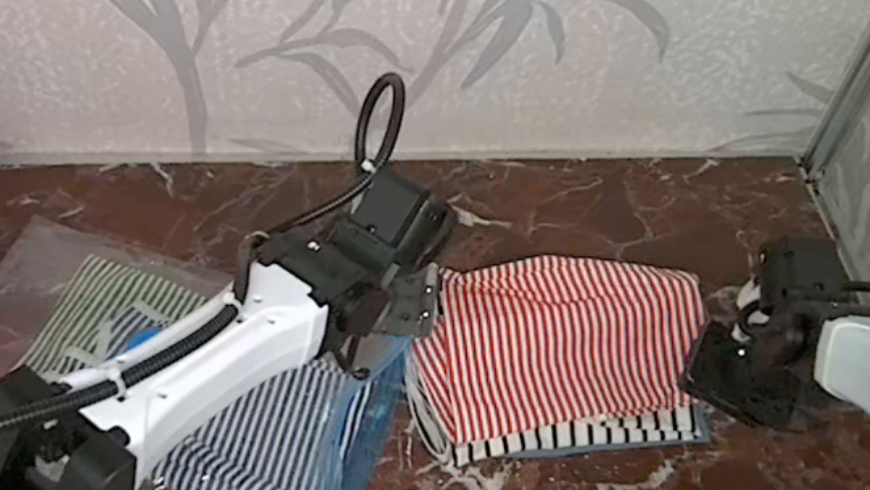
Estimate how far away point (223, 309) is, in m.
0.59
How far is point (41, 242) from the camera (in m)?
1.15
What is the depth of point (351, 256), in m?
0.69
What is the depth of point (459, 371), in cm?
98.3
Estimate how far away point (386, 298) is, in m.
0.68
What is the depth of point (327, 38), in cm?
113.5
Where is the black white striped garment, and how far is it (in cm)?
(677, 427), 97.0 cm
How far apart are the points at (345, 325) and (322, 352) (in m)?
0.02
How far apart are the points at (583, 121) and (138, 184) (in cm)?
57.1
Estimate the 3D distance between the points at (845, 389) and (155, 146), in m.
0.86
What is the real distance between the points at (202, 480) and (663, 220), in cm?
63.7
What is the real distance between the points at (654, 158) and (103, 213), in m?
0.70
